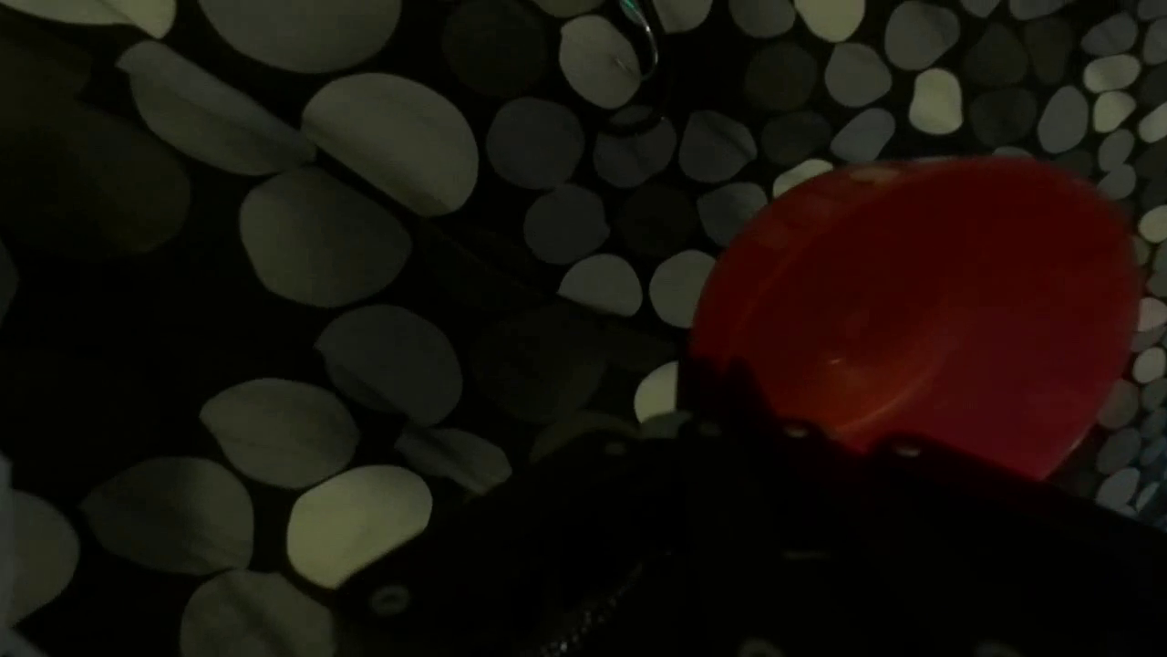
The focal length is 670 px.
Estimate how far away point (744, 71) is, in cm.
37.6
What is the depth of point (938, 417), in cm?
20.5
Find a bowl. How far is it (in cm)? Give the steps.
Pixel: (931, 301)
Edge pixels: (713, 270), (1133, 335)
Apparent size = √((1133 − 713)² + (335 − 270)²) = 425 px
True size ≈ 10.8 cm
Distance from the camera = focal length × true size ÷ apparent size = 670 × 10.8 ÷ 425 = 17.0 cm
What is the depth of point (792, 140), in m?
0.398
